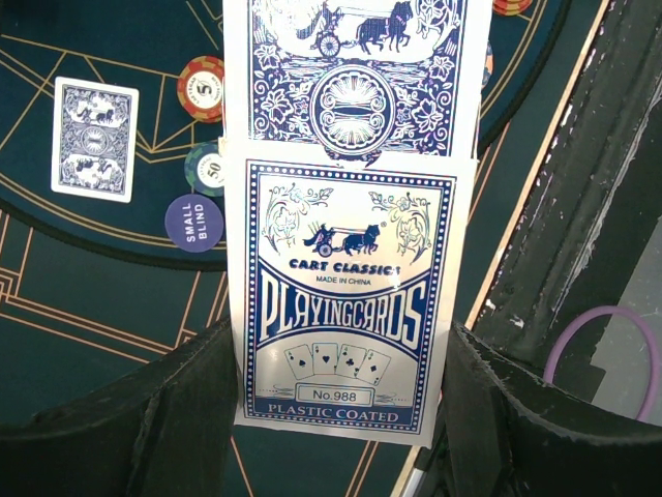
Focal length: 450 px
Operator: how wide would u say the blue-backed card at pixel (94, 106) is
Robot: around 6.4 cm
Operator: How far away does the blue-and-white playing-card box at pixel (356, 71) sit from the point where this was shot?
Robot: around 10.9 cm
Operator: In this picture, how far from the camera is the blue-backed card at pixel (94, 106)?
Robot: around 34.1 cm
